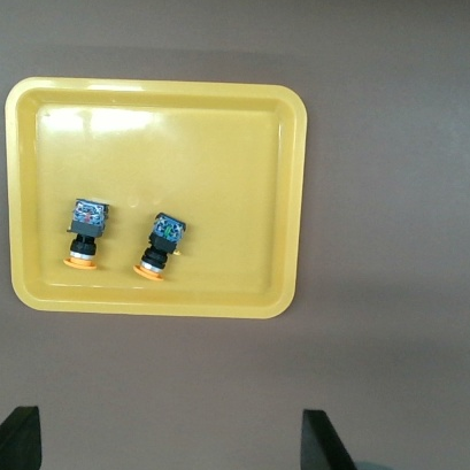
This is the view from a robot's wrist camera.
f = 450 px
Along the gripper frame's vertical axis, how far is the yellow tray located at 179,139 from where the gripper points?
15.4 cm up

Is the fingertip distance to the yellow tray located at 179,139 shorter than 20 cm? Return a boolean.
false

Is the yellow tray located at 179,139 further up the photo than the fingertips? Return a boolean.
true

